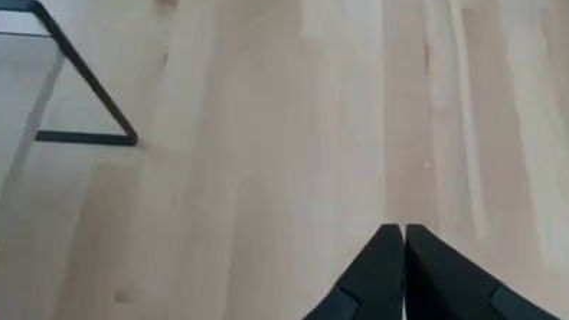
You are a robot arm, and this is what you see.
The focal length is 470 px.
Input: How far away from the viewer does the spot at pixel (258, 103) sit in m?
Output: About 0.500 m.
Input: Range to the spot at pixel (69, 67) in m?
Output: About 0.537 m.
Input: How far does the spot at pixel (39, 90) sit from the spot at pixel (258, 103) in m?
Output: About 0.212 m.
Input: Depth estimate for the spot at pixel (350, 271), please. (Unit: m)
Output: About 0.078 m.
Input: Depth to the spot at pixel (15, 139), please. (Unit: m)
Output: About 0.322 m.
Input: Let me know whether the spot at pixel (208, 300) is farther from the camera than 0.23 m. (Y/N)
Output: Y.
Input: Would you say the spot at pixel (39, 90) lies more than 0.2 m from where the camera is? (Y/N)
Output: Y.
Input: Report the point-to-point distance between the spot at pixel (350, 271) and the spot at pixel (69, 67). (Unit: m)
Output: About 0.530 m.
